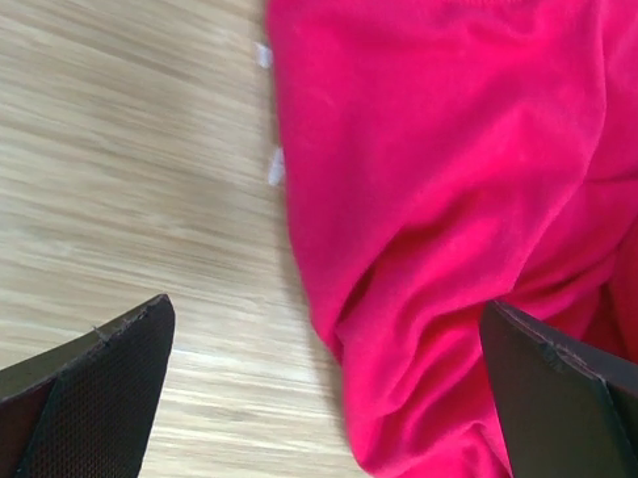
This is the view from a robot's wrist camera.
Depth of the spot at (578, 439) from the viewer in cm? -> 9.0 centimeters
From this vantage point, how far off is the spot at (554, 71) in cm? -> 20.2 centimeters
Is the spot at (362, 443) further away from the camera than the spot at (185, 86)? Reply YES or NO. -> YES
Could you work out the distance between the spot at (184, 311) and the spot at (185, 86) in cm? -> 8.6 centimeters
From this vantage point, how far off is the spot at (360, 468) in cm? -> 24.4 centimeters
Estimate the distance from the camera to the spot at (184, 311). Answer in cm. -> 20.6 centimeters
